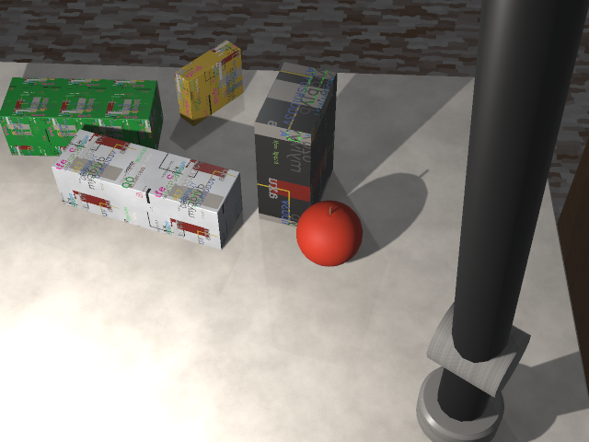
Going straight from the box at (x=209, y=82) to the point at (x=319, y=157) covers 218mm.
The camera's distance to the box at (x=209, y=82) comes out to 1110mm.
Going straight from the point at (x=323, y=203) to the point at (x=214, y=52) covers 283mm.
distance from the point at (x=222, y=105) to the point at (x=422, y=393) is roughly 502mm
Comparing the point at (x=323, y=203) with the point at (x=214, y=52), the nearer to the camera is the point at (x=323, y=203).
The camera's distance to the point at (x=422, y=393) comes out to 849mm.
